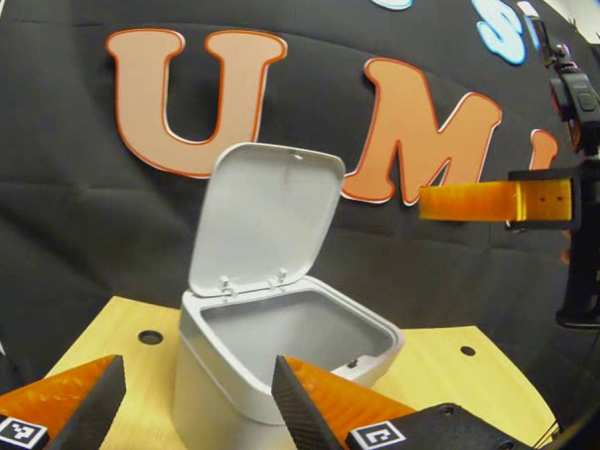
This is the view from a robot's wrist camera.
I'd like the distance from the camera to the surface at column 63, row 278.
(A) 70 millimeters (B) 284 millimeters (C) 141 millimeters (D) 572 millimeters
=> (D) 572 millimeters
Give me the direct distance from the surface at column 131, row 57 to the surface at column 71, row 63.
(A) 127 millimeters (B) 59 millimeters
=> (A) 127 millimeters
dist the surface at column 365, row 134 to the surface at column 29, row 27?
(A) 718 millimeters (B) 1300 millimeters
=> (A) 718 millimeters
From where the camera stands, is the surface at column 71, row 63 or the surface at column 389, row 394 closer?
(A) the surface at column 71, row 63 (B) the surface at column 389, row 394
=> (A) the surface at column 71, row 63
Quick one: depth of the surface at column 365, row 134?
(A) 322 millimeters (B) 585 millimeters (C) 177 millimeters
=> (B) 585 millimeters
